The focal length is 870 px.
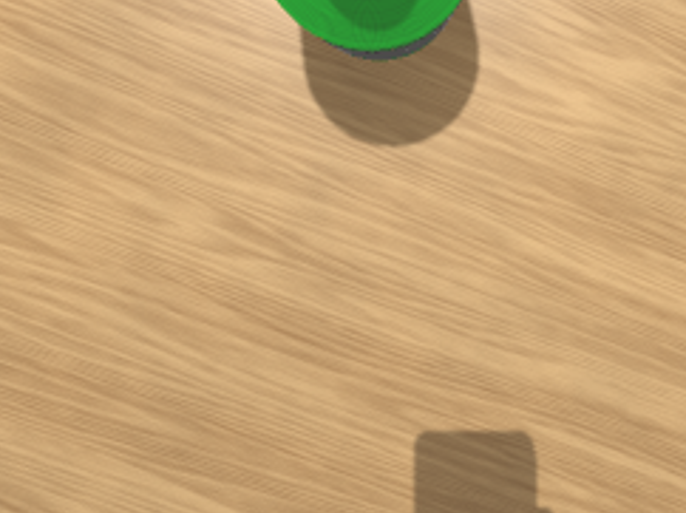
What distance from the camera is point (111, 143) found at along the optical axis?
357mm

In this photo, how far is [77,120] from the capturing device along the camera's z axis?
35.7 cm

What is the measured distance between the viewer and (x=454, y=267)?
14.03 inches

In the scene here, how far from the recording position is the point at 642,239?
34.8 cm

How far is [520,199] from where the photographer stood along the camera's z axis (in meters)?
0.349

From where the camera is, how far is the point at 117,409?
1.240 feet

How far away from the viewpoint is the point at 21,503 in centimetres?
38.9

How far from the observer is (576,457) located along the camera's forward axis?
0.368 metres

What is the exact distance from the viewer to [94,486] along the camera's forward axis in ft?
1.264
